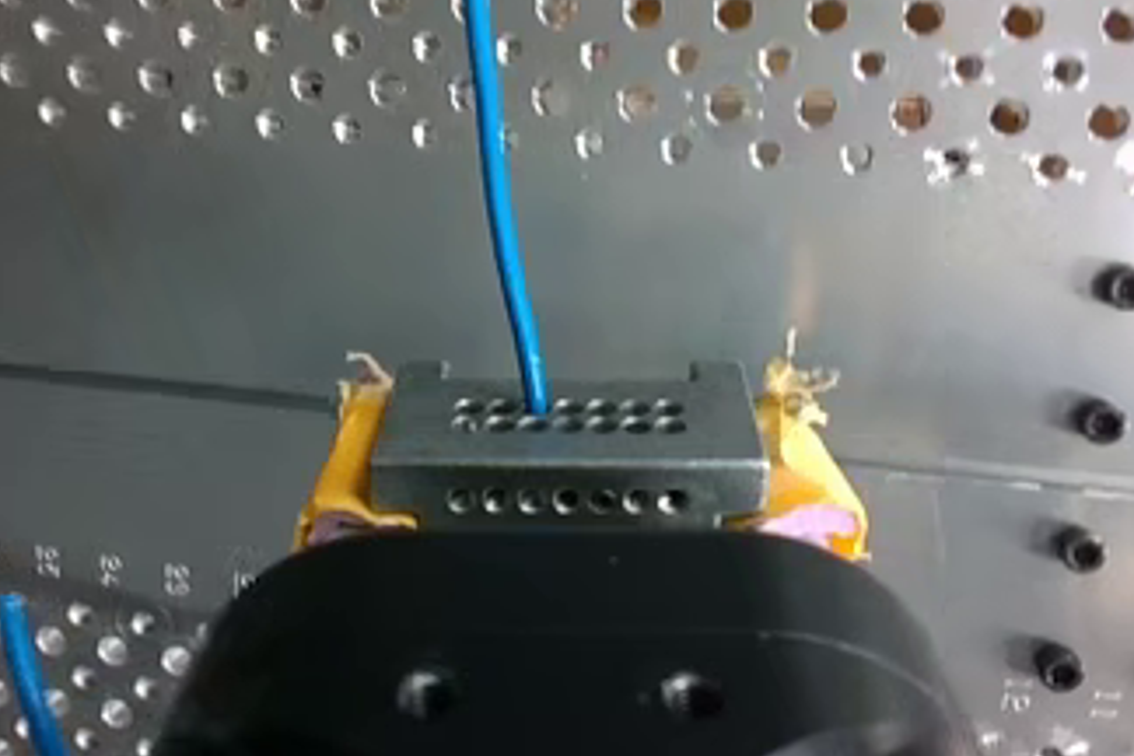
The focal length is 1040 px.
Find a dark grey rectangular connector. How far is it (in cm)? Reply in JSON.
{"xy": [642, 453], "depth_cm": 11.1}
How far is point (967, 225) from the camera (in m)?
0.233
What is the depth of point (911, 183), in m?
0.233
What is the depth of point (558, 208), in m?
0.250
